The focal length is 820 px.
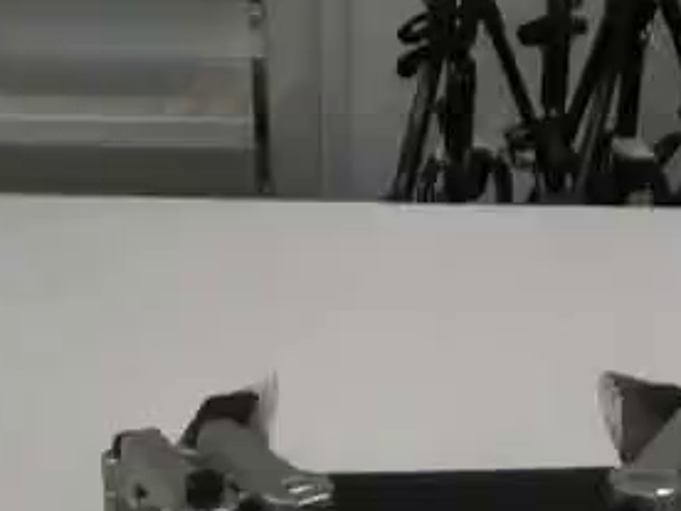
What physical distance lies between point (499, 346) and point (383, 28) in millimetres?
1205

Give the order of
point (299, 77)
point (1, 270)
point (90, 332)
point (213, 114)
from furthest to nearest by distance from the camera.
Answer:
point (299, 77), point (213, 114), point (1, 270), point (90, 332)

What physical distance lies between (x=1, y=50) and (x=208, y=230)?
1.057 metres

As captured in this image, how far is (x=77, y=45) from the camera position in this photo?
57.77 inches

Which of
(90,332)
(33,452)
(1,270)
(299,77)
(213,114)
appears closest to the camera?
(33,452)

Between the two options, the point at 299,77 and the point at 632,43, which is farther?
the point at 299,77

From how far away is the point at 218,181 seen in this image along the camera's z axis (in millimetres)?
1483

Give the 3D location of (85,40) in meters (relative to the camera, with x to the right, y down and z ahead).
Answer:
(-0.441, -0.375, 1.463)

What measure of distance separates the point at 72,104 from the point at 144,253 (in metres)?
0.697

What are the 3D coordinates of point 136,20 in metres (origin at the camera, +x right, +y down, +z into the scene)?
(-0.348, -0.405, 1.441)

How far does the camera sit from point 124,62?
56.14 inches

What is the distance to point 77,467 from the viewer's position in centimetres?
37.9

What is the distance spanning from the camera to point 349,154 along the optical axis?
163.0 centimetres

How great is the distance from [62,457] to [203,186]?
113.4 centimetres

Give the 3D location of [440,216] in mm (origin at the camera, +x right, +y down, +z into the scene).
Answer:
(79, -31, 637)

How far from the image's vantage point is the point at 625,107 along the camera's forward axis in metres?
1.217

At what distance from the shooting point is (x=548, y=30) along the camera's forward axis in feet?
3.645

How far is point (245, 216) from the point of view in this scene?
2.119ft

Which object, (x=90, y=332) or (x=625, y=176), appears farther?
(x=625, y=176)

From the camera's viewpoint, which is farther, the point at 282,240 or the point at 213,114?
the point at 213,114

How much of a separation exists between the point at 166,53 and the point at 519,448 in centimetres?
122.4

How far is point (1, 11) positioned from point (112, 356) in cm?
120.0

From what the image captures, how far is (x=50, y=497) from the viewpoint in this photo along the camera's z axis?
0.361m
